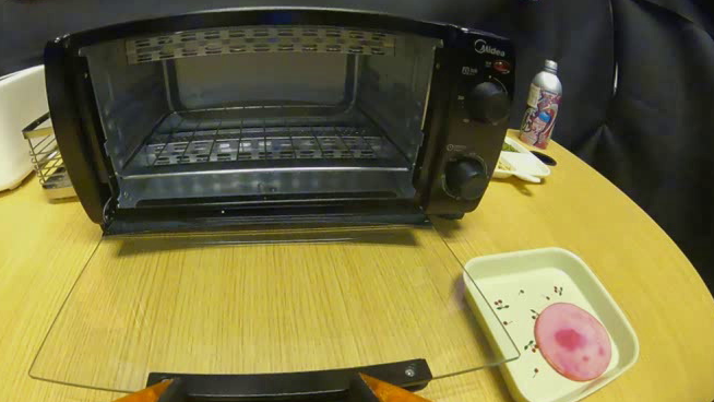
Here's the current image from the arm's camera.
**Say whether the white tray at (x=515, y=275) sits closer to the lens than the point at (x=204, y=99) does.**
yes

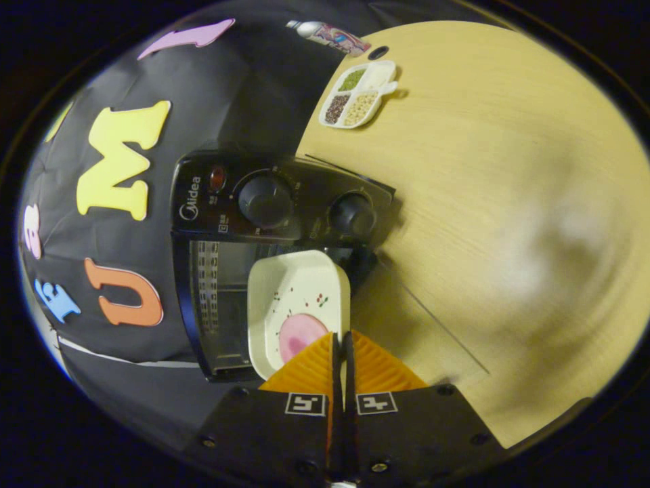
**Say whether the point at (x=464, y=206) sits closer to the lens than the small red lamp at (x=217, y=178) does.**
no

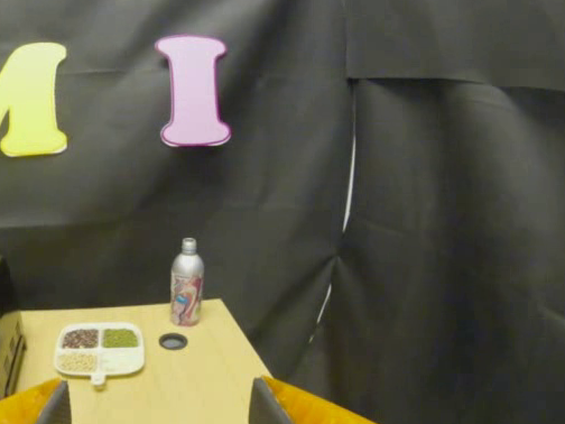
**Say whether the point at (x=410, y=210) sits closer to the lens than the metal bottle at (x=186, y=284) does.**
no

